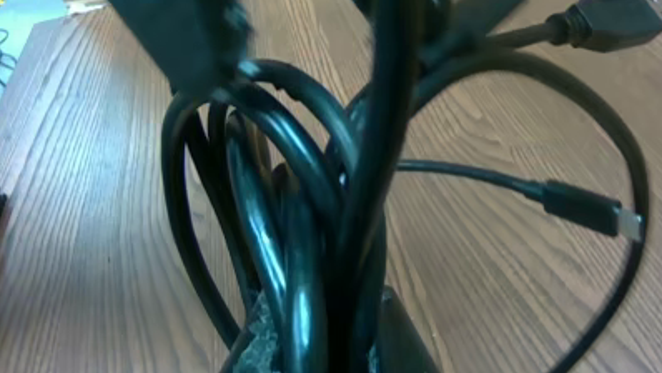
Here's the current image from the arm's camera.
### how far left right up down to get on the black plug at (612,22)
right by 6.8 cm, up by 3.5 cm

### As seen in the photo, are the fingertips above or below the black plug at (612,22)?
below

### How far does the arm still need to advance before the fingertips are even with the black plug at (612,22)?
6.4 cm

